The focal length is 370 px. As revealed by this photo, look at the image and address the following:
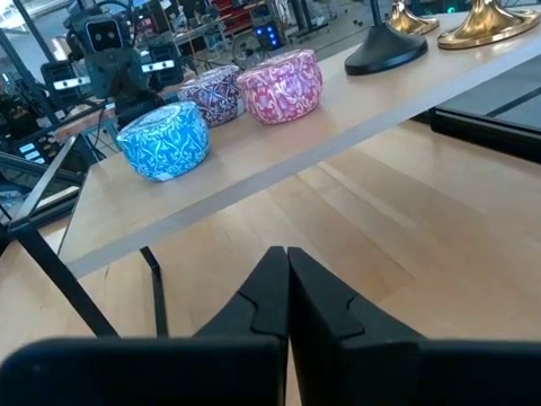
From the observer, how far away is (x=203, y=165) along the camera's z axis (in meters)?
0.26

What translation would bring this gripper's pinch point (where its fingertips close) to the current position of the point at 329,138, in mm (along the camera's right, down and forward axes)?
(30, -57, 113)

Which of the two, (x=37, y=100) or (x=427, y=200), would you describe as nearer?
(x=427, y=200)

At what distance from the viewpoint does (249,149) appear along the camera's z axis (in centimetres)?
25.1

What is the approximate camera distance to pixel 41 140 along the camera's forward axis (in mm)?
1860

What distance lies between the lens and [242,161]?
0.23 m

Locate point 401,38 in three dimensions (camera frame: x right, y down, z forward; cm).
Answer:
(10.7, -13.4, 30.1)

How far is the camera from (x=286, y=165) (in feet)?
0.71

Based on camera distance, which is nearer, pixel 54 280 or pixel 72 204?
pixel 54 280

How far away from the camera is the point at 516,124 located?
1.325 feet

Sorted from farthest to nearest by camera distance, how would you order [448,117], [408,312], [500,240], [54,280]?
[448,117]
[500,240]
[408,312]
[54,280]

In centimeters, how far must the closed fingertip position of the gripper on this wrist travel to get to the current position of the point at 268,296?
3.7

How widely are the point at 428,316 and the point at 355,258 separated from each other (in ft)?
0.29

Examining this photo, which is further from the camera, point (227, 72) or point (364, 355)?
point (227, 72)

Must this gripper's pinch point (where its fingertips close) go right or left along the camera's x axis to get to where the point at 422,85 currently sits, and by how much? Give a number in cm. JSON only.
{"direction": "right", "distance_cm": 9.4}

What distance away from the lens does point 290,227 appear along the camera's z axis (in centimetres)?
42.1

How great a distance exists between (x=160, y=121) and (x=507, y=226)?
294 millimetres

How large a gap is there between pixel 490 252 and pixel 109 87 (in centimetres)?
47.3

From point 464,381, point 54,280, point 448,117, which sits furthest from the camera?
point 448,117

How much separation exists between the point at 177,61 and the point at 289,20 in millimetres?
6178

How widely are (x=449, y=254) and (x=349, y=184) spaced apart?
167mm

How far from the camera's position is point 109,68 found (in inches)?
18.99

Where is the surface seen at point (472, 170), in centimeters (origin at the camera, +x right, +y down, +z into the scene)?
(21.5, -3.4, 39.7)

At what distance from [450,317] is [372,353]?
0.25 meters

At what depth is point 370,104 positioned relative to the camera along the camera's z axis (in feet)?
0.81

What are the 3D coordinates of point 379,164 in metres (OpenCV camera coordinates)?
(0.138, -0.050, 0.474)

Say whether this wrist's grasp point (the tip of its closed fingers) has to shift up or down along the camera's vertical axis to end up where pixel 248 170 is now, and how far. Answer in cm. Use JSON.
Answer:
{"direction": "up", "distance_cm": 3.7}
